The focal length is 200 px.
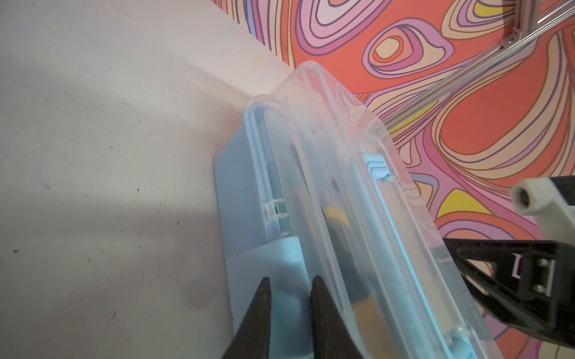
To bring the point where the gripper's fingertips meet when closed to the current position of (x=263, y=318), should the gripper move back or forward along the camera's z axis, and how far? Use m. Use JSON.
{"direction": "back", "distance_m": 0.025}

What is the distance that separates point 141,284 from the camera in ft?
0.401

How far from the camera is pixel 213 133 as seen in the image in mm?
212

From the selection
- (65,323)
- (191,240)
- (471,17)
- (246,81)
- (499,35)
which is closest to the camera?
(65,323)

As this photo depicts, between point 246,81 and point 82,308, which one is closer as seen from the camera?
point 82,308

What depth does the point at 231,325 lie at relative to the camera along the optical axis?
14.7 cm

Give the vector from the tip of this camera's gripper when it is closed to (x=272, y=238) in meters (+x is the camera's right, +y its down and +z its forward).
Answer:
(-0.009, -0.017, 0.023)

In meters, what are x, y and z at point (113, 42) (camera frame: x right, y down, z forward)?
(-0.156, -0.111, 0.178)

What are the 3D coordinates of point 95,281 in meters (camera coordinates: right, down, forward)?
(-0.106, 0.054, 0.110)

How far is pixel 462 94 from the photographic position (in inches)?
24.84

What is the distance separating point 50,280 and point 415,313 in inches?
6.95

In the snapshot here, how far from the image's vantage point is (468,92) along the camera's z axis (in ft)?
2.035

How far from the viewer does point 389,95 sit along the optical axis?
669 millimetres

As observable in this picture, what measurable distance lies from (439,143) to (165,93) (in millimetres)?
756

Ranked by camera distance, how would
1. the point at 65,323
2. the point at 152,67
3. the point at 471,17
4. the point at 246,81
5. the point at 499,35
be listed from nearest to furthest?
the point at 65,323 < the point at 152,67 < the point at 246,81 < the point at 471,17 < the point at 499,35

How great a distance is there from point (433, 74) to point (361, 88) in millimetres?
233

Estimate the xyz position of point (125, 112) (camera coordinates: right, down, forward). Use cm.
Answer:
(-12.9, -4.7, 15.8)

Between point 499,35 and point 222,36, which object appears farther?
point 499,35

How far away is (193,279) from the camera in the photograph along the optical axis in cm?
14.3

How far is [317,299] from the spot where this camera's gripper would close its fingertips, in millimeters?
21

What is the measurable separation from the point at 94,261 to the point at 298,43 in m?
0.507

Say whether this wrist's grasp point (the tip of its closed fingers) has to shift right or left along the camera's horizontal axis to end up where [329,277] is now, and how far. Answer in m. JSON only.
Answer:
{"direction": "right", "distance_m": 0.021}

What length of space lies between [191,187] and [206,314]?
0.090 meters

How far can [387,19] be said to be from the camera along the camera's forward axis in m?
0.470

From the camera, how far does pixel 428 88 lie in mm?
674

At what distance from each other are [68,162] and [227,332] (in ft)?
0.477

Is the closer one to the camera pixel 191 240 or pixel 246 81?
pixel 191 240
